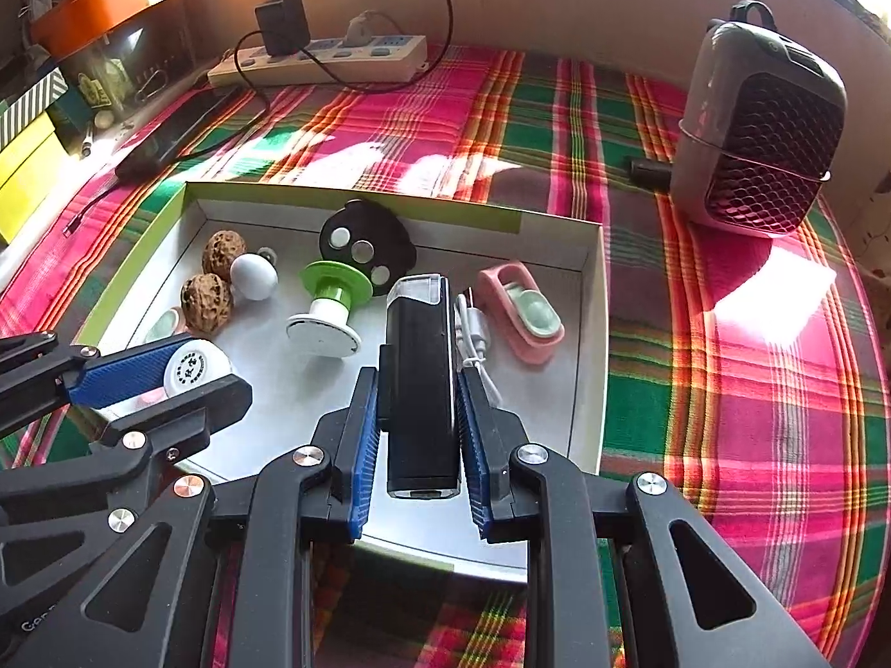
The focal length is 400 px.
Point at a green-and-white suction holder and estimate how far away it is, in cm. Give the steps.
Location: (340, 288)
Edges: (319, 355), (339, 262)
Size in the image = sqrt((339 - 319)^2 + (355 - 262)^2) = 95 px
Real size ≈ 4.2 cm
Depth = focal length * real size / size in the image = 400 * 4.2 / 95 = 17.7 cm
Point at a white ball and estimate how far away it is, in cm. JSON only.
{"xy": [254, 277], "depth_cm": 18.3}
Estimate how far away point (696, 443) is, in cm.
13.2
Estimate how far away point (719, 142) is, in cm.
15.5
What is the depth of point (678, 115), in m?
0.293
